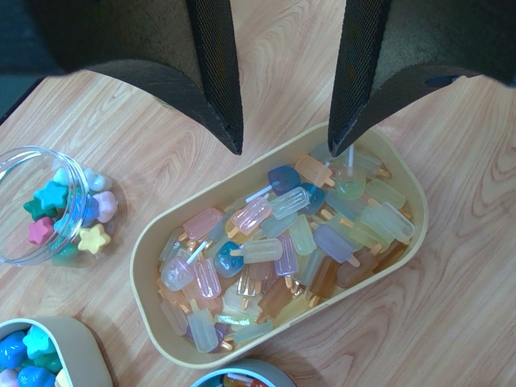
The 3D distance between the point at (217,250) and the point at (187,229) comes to 3 centimetres.
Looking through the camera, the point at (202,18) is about 7 centimetres away.
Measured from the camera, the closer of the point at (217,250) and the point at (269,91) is the point at (217,250).
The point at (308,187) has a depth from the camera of 25 centimetres.
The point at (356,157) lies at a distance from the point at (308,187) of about 4 centimetres.
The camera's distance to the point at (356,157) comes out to 24 centimetres.
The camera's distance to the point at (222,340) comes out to 24 centimetres.
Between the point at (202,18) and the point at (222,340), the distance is 21 centimetres.
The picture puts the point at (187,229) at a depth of 27 centimetres.
